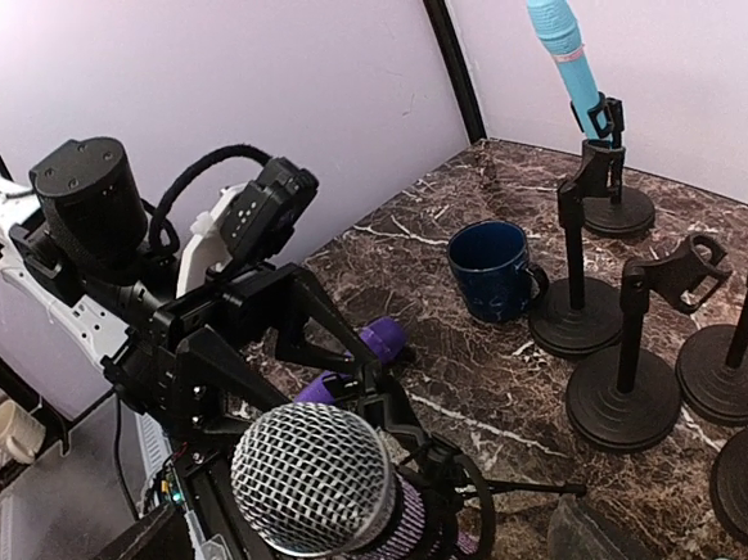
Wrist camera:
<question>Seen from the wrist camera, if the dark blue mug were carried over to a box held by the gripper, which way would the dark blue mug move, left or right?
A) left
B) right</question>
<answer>A</answer>
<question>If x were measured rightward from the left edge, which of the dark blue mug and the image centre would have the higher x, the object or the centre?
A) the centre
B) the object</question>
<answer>B</answer>
